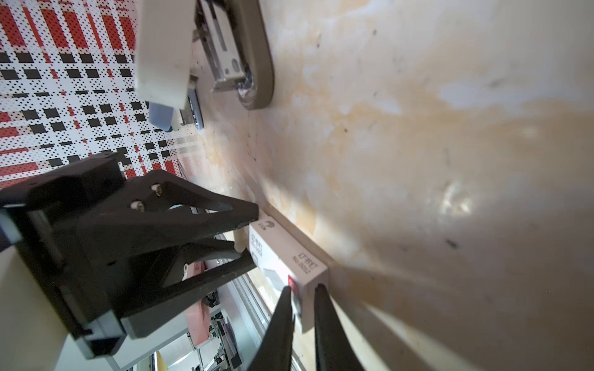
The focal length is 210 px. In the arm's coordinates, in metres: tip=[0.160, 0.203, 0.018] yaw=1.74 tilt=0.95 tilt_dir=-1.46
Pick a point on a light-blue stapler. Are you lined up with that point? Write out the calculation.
Light-blue stapler: pixel (161, 116)
Where the gripper would land if it went straight down: (323, 283)
Offset right in the picture ≈ -0.198 m
Offset up in the picture ≈ 0.055 m
Picture right, in the arm's axes = (cos(yaw), sin(yaw)) = (cos(1.74), sin(1.74)) = (-0.168, 0.986)
Picture up, in the arm's axes = (-sin(yaw), cos(yaw)) = (-0.986, -0.168)
Move = offset right × picture right + offset up × picture up = -0.198 × (-0.168, 0.986) + 0.055 × (-0.986, -0.168) = (-0.021, -0.204) m
Goal = tip + move = (0.160, 0.203) + (-0.021, -0.204) = (0.139, -0.001) m
Length of the move = √((-0.021)² + (-0.204)²) = 0.205 m
Lined up (within 0.02 m)? 0.205 ≥ 0.02, so no
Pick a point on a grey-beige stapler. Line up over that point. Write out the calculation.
Grey-beige stapler: pixel (245, 64)
Where the gripper would land if it went straight down: (323, 283)
Offset right in the picture ≈ -0.040 m
Offset up in the picture ≈ 0.090 m
Picture right, in the arm's axes = (cos(yaw), sin(yaw)) = (cos(1.74), sin(1.74)) = (-0.168, 0.986)
Picture up, in the arm's axes = (-sin(yaw), cos(yaw)) = (-0.986, -0.168)
Move = offset right × picture right + offset up × picture up = -0.040 × (-0.168, 0.986) + 0.090 × (-0.986, -0.168) = (-0.082, -0.055) m
Goal = tip + move = (0.160, 0.203) + (-0.082, -0.055) = (0.078, 0.148) m
Length of the move = √((-0.082)² + (-0.055)²) = 0.099 m
Lined up already (within 0.02 m)? 0.099 ≥ 0.02, so no
